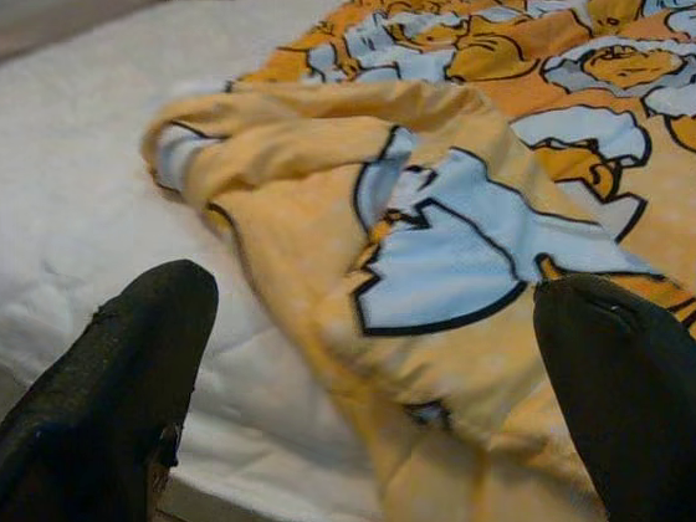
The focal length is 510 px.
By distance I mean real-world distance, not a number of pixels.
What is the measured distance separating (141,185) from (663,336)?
0.560 meters

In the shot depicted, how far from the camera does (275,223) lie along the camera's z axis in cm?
38.4

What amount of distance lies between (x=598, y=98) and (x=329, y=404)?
42.9 centimetres

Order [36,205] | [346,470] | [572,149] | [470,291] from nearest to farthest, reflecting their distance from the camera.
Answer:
[470,291] < [346,470] < [572,149] < [36,205]

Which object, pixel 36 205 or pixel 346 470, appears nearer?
pixel 346 470

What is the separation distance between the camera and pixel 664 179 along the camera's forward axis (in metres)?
0.412

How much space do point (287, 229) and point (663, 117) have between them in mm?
379

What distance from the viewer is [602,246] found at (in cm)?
34.4

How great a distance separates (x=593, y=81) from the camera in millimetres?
585

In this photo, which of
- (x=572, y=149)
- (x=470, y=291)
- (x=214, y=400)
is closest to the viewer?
(x=470, y=291)

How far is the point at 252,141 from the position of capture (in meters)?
0.443

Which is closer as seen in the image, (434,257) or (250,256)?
(434,257)

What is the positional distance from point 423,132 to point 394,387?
0.289 m

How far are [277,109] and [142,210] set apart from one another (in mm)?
174

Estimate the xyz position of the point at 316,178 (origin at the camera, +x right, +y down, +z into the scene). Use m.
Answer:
(-0.025, -0.065, 0.402)

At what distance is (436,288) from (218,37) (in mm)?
926

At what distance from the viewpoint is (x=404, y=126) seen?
48.1cm

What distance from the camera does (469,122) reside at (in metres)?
0.459

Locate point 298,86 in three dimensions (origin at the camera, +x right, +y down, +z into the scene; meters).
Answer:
(-0.048, -0.170, 0.494)

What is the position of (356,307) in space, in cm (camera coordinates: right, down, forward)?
(0.4, 2.5, 26.8)

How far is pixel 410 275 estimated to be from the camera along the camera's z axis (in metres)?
0.286

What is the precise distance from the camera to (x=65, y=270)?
1.616 feet

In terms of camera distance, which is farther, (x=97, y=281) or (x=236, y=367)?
(x=97, y=281)
